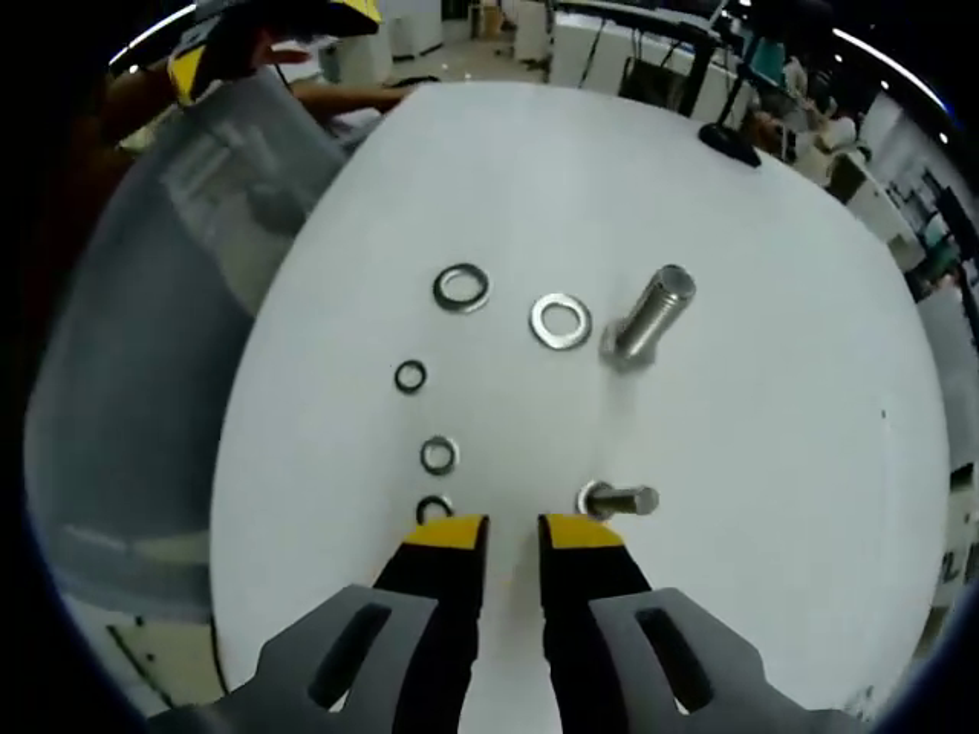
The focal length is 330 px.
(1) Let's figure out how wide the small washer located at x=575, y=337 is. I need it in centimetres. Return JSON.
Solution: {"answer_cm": 3.5}
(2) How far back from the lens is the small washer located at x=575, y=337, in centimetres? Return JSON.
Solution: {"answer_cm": 17.6}
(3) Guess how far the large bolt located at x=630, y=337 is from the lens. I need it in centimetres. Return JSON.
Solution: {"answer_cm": 15.0}
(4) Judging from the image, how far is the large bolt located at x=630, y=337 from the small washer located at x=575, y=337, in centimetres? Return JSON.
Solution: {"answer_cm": 3.4}
